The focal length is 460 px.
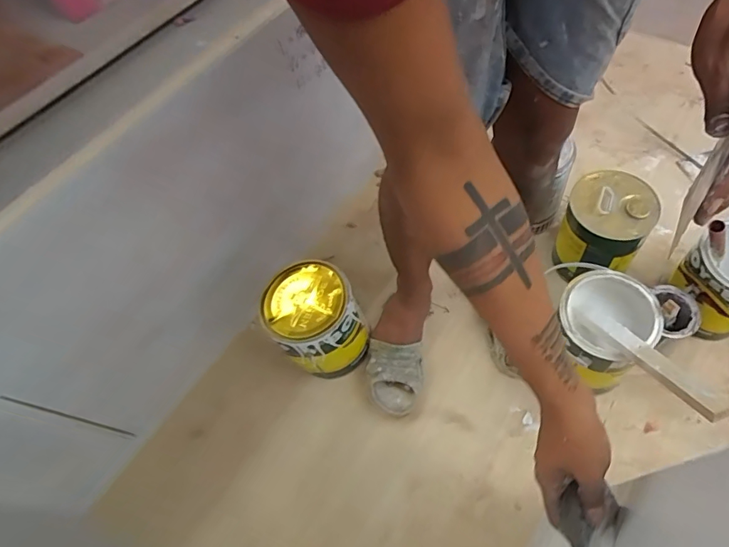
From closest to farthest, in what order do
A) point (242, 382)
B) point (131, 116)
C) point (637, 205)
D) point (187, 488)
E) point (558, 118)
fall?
point (558, 118)
point (131, 116)
point (637, 205)
point (187, 488)
point (242, 382)

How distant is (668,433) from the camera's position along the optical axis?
2.596 feet

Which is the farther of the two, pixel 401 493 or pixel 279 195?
pixel 279 195

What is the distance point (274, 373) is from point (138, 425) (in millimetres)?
250

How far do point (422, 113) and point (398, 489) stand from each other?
72.4 centimetres

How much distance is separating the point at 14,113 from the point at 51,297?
4.030 feet

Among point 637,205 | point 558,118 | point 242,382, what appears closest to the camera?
point 558,118

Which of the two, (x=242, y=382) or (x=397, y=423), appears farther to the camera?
(x=242, y=382)

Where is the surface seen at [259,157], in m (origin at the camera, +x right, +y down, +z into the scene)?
(-0.185, -0.213, 0.881)

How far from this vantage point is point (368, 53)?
0.274 metres

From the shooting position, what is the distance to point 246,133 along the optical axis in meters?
0.834

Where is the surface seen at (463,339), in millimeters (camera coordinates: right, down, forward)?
(214, 140, 968)

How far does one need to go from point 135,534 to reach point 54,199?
1.917 feet

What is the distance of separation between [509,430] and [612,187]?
0.518 m

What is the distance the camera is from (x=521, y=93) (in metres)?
0.537

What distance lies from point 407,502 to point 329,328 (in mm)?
341

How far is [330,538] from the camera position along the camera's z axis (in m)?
0.814

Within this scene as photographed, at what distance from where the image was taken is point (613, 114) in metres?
1.128

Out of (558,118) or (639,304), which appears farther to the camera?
(639,304)

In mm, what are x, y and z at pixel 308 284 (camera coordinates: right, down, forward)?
(-95, 19, 857)

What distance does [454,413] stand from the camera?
35.46 inches

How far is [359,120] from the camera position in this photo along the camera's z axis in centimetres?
108.8

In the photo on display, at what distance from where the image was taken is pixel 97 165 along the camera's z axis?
25.54 inches
